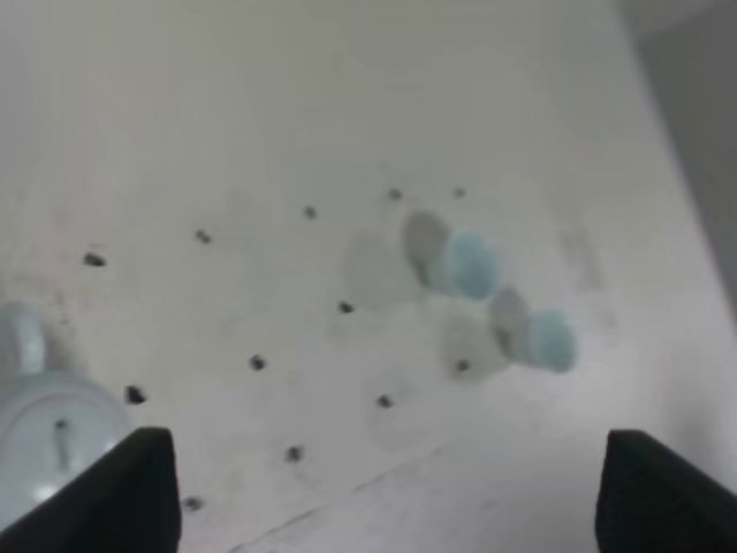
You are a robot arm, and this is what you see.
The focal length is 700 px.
Input: So is the spot at pixel <21, 474> further from the camera than 20 inches, would you say?
Output: No
Input: How far away from the viewer does the spot at pixel <400, 66> sit, in inches? Round it. Tell me briefly.
Output: That's 23 inches.
Input: Depth estimate for the spot at pixel <82, 318>, please. [inches] Round it. Tell me briefly.
Output: About 15 inches from the camera.
Input: I need to know: is the spot at pixel <476, 285> nearer the camera than the spot at pixel <707, 85> is?
Output: Yes
Input: Please report the distance between the lens and the spot at pixel <22, 409>. [inches] Round it. Tell me briefly.
Output: The depth is 11 inches.
Input: In this photo, does the spot at pixel <701, 411> lie less than 10 inches from the point the shot was taken from?
Output: No
Input: Determine the distance from the spot at pixel <22, 409> to the spot at pixel <400, 66>. [inches] Round it. Tell me briefly.
Output: Straight line: 16 inches.
Input: Compute the norm of the vector from the spot at pixel <707, 85> to the spot at pixel <476, 285>. [inches] Round it. Tell me briefly.
Output: approx 36 inches
